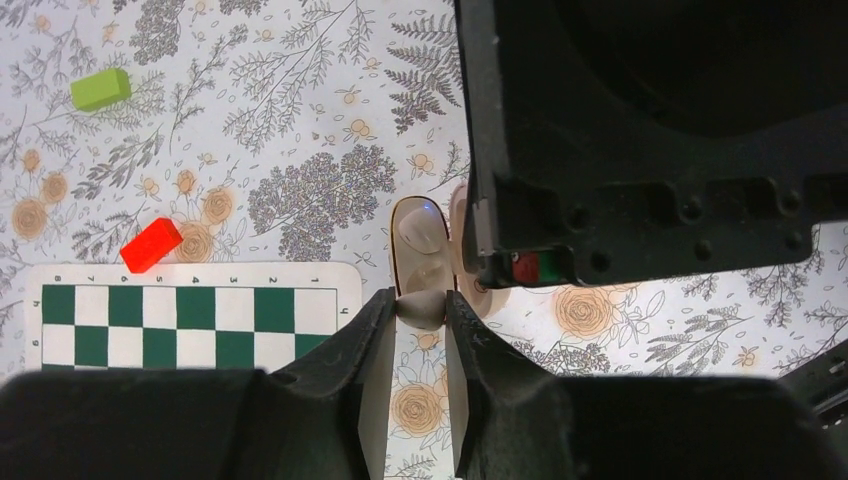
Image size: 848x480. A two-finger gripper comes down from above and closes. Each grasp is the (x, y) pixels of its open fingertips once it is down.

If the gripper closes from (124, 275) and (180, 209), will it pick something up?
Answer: Yes

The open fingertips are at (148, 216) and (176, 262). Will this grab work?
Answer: Yes

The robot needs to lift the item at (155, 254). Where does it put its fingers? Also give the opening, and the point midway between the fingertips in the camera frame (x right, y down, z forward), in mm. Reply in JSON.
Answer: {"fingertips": [[141, 225], [168, 266]], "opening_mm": 46, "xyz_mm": [-239, 1, 376]}

